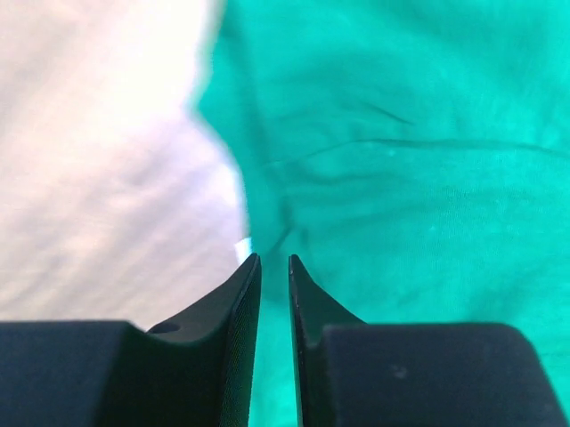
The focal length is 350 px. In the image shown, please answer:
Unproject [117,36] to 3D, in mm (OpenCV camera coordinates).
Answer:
(-77, -82, 155)

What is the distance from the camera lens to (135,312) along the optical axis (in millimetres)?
205

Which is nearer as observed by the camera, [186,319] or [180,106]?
[186,319]

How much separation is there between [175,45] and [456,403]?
6.65 inches

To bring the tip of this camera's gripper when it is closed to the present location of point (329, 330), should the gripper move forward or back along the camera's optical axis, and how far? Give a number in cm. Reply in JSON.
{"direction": "back", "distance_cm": 11.5}

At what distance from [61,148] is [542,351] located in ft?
0.860

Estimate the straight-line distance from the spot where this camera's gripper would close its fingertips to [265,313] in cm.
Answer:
2.9

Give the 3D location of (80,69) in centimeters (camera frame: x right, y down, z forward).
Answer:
(-9.7, -7.0, 16.2)

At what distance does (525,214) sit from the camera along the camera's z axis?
0.495 feet

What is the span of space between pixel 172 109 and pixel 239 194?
0.051 m

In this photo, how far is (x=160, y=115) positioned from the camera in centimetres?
16.5

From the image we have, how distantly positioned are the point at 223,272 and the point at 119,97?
101mm

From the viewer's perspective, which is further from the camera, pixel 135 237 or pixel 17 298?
pixel 17 298

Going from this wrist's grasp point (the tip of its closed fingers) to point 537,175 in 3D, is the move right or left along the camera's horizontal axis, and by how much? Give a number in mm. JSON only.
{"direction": "right", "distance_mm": 111}

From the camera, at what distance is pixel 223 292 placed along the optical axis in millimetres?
99

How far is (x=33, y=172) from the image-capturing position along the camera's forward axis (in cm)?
18.1

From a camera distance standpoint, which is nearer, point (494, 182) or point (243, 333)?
point (243, 333)

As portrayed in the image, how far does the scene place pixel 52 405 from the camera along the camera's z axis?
0.097 ft

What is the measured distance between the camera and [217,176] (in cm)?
17.3

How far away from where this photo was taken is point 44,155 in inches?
6.99

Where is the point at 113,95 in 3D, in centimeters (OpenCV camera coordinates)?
(-8.3, -5.9, 16.4)

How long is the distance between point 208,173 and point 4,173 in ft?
0.368

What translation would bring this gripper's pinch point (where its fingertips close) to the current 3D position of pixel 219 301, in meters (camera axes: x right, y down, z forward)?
(-0.012, 0.006, -0.057)

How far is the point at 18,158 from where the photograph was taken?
0.179 metres

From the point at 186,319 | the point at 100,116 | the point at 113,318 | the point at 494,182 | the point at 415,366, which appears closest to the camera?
the point at 415,366

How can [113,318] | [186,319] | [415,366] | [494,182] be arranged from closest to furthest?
1. [415,366]
2. [186,319]
3. [494,182]
4. [113,318]

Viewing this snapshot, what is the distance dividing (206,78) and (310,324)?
12.7 cm
